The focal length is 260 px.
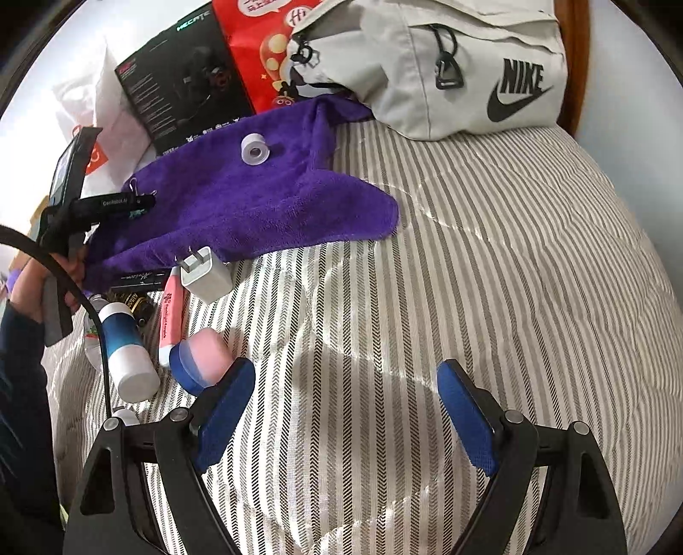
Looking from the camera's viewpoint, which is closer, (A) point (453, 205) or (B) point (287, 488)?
(B) point (287, 488)

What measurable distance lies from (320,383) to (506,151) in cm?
26.9

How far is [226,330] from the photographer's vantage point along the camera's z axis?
0.155 metres

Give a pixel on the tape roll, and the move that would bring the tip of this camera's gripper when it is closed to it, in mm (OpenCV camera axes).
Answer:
(255,148), offset (-97, -186, 106)

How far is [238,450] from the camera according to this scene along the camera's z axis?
114 mm

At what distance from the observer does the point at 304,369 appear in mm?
133

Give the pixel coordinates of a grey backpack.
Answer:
[448,64]

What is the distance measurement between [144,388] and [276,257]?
133 mm

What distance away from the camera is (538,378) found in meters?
0.106

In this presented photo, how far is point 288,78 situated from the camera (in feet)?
0.836

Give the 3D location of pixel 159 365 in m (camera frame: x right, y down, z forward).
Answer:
(-0.137, 0.054, 0.150)

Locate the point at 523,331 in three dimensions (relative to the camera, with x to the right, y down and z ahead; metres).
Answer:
(0.097, 0.022, 0.121)

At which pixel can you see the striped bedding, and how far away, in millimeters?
(491,278), 140 millimeters

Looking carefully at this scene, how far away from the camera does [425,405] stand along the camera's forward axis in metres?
0.113

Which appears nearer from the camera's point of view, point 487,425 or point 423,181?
point 487,425

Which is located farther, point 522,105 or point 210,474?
point 522,105

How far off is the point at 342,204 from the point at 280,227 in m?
0.041

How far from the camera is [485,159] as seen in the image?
0.660 feet

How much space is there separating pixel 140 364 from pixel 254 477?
0.333ft

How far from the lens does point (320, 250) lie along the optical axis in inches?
6.71

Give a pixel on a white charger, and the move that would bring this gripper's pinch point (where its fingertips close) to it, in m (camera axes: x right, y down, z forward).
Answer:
[205,273], offset (-0.090, -0.047, 0.019)
